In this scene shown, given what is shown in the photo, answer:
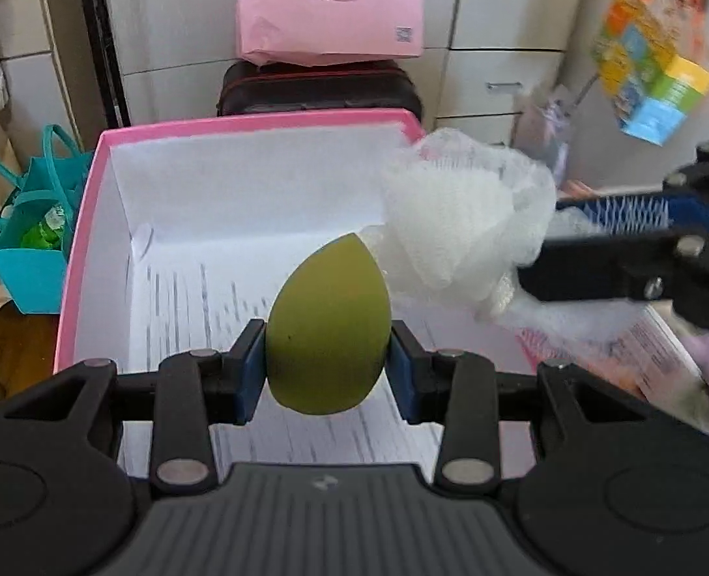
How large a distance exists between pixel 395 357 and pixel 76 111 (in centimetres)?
114.9

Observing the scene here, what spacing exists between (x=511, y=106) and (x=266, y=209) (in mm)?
1028

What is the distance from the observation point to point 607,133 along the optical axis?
0.990 metres

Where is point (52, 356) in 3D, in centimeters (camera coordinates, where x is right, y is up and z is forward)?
(-69.1, -18.3, 96.7)

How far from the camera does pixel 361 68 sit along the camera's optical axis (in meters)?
0.816

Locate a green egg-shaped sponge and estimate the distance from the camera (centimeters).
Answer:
(327, 324), 12.7 centimeters

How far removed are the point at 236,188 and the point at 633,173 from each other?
93.8 cm

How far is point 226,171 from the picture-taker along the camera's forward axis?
31.1cm

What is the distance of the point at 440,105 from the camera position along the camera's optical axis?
3.605 ft

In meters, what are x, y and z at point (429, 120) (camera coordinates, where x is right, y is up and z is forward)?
(0.188, 0.405, 1.130)

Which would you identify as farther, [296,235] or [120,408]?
[296,235]

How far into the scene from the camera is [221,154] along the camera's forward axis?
0.298m

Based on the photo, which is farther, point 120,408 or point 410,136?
point 410,136

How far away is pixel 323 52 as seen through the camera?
2.429 ft

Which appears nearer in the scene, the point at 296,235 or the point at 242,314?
the point at 242,314

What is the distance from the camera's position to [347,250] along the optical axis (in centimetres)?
13.0

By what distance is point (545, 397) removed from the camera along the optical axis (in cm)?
8.8

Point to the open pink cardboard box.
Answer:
(83, 233)

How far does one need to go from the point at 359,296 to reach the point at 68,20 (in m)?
1.109
